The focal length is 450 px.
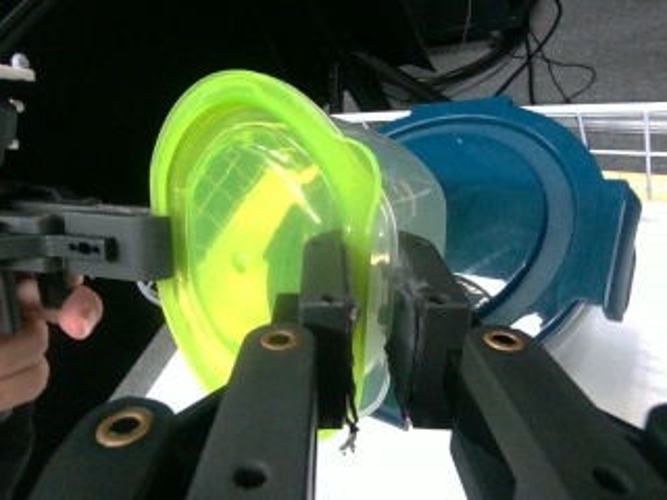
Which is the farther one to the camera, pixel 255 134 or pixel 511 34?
pixel 511 34

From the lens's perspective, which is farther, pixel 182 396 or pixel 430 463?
pixel 182 396

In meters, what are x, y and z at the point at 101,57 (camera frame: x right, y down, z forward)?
(-0.534, -0.443, 1.019)

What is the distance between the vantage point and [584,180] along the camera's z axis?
169 mm

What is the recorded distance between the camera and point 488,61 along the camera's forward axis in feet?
5.153

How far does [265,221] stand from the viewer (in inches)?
5.00

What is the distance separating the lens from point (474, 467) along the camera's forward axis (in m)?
0.068

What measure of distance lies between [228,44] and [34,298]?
4.113ft

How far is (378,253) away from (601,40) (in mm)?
1695

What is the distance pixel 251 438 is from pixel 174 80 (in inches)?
50.41

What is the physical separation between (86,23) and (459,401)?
3.919 ft

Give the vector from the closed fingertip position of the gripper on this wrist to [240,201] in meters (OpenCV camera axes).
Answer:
(-0.033, -0.021, 0.019)

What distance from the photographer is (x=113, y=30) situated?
1029 mm

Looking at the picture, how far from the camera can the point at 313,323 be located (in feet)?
0.248

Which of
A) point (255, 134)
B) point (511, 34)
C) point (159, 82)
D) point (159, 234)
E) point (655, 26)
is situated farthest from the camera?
point (511, 34)

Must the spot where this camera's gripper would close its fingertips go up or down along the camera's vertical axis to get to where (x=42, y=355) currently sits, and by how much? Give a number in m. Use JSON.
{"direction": "down", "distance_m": 0.043}

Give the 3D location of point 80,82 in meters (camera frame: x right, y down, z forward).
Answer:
(-0.570, -0.378, 0.997)

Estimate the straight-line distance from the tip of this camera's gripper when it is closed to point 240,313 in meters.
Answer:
0.056

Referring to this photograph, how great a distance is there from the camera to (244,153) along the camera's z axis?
126 millimetres

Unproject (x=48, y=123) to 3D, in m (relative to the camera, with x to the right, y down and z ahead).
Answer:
(-0.622, -0.276, 0.966)

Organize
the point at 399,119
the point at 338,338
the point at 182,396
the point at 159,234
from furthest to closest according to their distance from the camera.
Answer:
1. the point at 182,396
2. the point at 399,119
3. the point at 159,234
4. the point at 338,338

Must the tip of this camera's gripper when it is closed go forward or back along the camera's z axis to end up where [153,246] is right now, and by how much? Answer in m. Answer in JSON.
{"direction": "forward", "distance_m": 0.045}

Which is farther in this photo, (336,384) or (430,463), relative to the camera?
(430,463)

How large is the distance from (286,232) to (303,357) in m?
0.060

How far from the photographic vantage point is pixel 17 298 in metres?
0.172

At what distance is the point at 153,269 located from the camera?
15.9 centimetres

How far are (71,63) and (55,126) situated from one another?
0.143 metres
